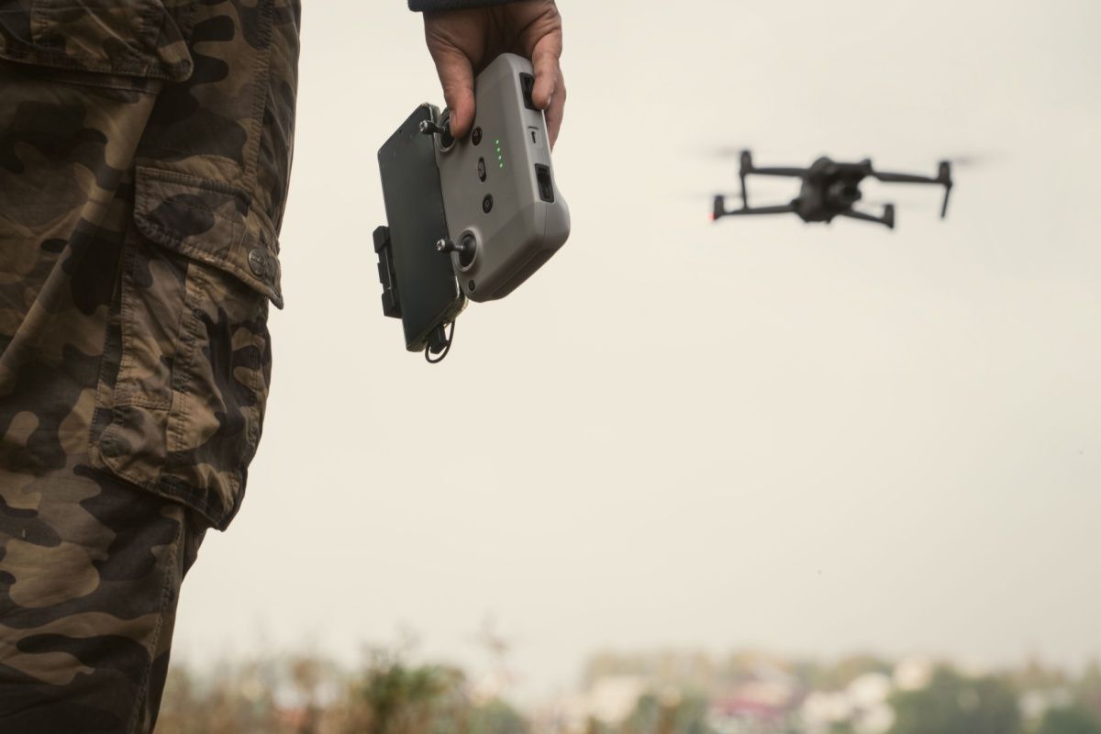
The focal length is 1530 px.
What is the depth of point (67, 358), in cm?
82.8
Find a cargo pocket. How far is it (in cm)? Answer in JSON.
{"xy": [191, 345], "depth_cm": 83.8}
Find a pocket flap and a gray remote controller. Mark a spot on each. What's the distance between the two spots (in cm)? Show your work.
Pocket flap: pixel (209, 227), depth ≈ 85.1 cm
Gray remote controller: pixel (501, 186), depth ≈ 95.9 cm
Difference across the image ≈ 16.2 cm
Depth difference = 95.9 - 85.1 = 10.8 cm
Total distance = sqrt(difference across the image^2 + depth difference^2) = sqrt(16.2^2 + 10.8^2) = 19.5 cm
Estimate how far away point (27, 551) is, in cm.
79.3
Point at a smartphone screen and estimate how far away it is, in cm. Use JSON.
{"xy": [418, 230], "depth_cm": 106.5}
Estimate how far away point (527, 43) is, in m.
1.002
